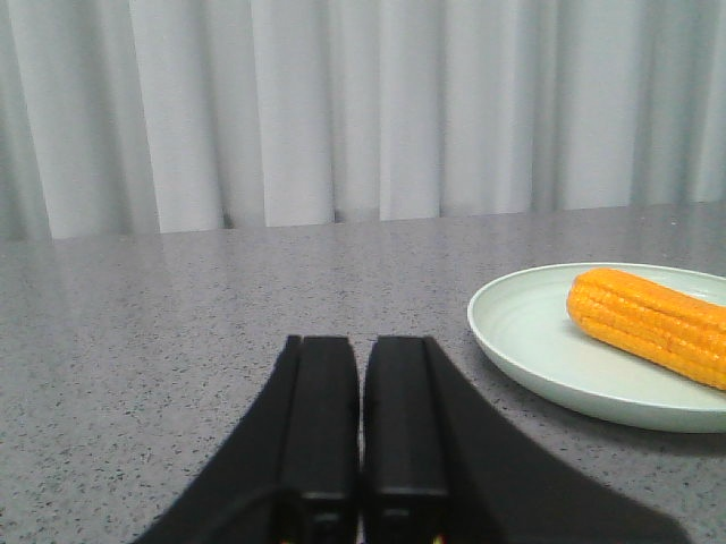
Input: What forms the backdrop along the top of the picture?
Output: It appears to be a pale, pleated curtain.
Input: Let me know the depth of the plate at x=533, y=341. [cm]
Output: about 35.8 cm
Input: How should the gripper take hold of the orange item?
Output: Gently, across its narrow width.
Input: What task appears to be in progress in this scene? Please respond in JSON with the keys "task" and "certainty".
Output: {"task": "picking up the orange object from the plate or placing it there", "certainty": "low"}
